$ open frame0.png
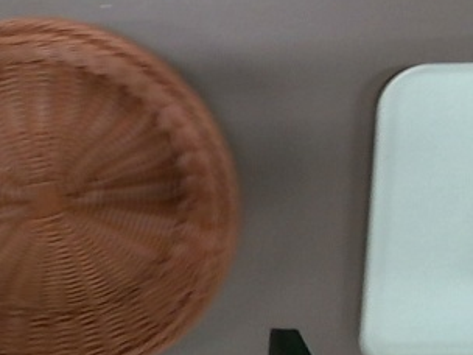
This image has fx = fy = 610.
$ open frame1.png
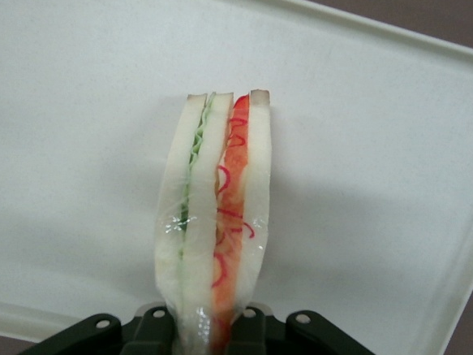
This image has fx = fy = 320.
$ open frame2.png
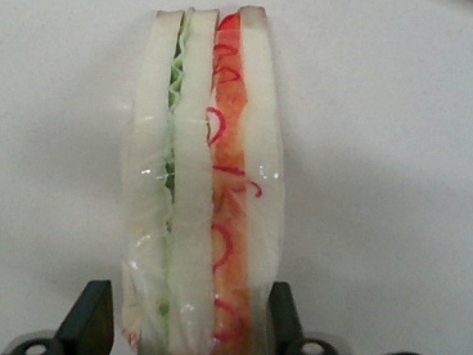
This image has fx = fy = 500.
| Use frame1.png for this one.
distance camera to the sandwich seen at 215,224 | 118mm |
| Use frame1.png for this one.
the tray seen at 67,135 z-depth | 208mm |
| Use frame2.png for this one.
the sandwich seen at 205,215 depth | 152mm |
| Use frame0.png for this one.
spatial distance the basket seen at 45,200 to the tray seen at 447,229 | 332mm |
